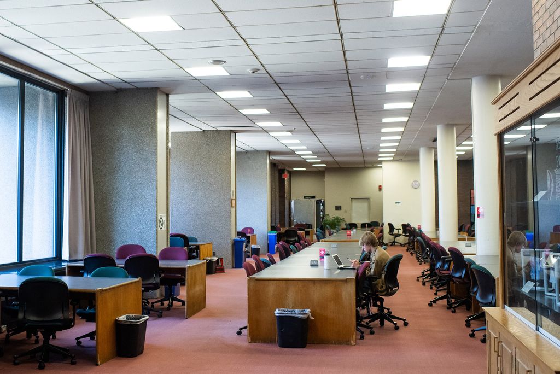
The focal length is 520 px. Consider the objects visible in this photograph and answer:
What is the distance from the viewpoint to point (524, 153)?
310 cm

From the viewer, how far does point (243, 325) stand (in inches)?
258

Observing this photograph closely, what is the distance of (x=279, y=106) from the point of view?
9.95 meters

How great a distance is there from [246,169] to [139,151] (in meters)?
9.23

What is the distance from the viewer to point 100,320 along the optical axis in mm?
4988

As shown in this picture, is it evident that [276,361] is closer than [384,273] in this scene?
Yes

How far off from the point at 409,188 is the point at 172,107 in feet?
43.0

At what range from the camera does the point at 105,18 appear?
531 centimetres

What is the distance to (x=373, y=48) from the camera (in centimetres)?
634

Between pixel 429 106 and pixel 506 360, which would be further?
pixel 429 106

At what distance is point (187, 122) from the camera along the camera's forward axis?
11773mm

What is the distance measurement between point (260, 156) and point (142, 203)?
9334 millimetres

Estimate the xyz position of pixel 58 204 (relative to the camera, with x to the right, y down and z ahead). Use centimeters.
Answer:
(-340, 26, 805)

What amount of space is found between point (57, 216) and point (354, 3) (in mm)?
5606

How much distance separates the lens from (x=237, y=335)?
19.7ft

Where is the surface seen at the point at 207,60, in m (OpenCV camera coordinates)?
(-0.95, -1.65, 6.85)

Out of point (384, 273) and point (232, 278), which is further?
point (232, 278)

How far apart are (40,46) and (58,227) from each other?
2970 millimetres

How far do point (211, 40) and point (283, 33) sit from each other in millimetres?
858

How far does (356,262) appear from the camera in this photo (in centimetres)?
636

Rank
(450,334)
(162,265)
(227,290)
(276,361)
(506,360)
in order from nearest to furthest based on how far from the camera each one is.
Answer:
1. (506,360)
2. (276,361)
3. (450,334)
4. (162,265)
5. (227,290)

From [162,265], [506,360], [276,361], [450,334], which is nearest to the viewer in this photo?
[506,360]

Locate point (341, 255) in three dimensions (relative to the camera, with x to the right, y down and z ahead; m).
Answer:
(0.97, 1.08, 8.29)
